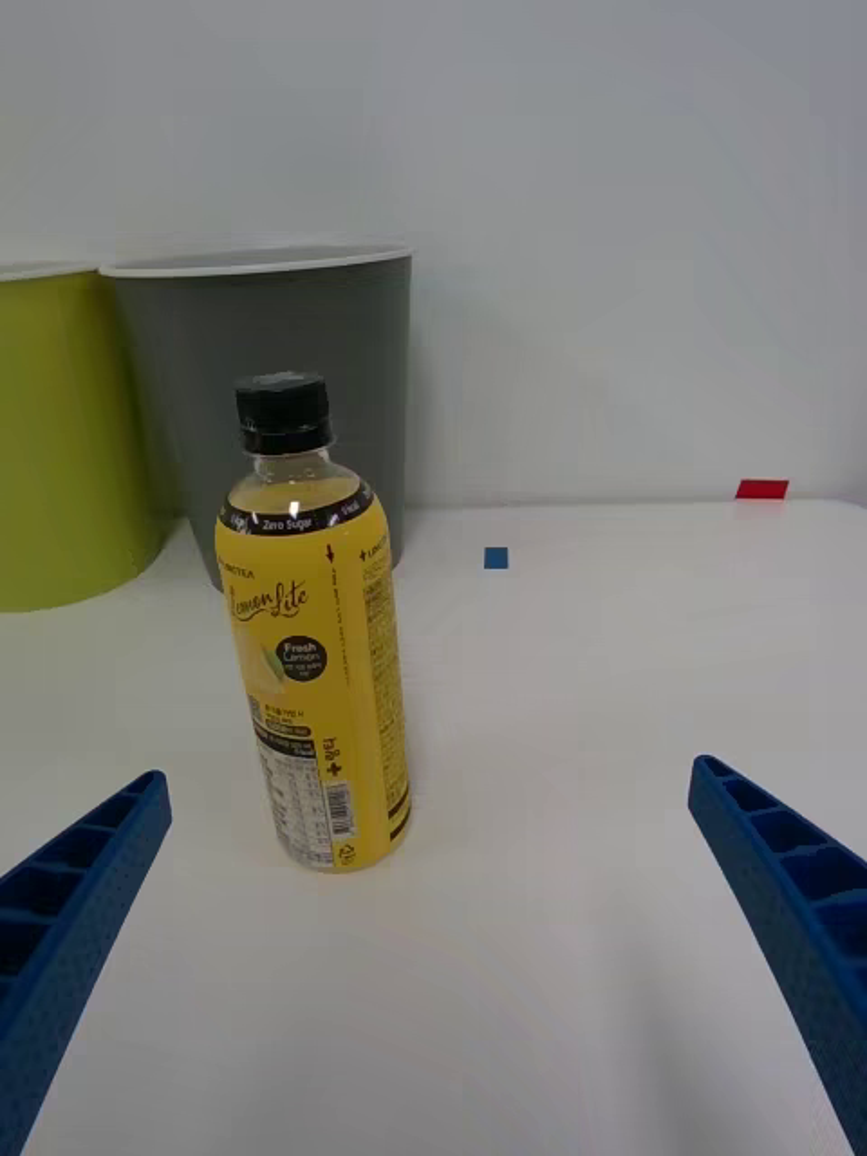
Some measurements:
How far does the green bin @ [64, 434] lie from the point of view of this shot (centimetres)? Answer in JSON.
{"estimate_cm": 47.7}
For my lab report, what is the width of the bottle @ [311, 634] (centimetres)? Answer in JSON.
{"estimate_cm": 5.9}
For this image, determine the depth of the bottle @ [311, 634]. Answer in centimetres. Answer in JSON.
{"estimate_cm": 24.5}
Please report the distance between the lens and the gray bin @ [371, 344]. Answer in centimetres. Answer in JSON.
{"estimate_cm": 44.5}
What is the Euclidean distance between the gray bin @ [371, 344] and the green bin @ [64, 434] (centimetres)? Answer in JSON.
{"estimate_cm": 21.9}
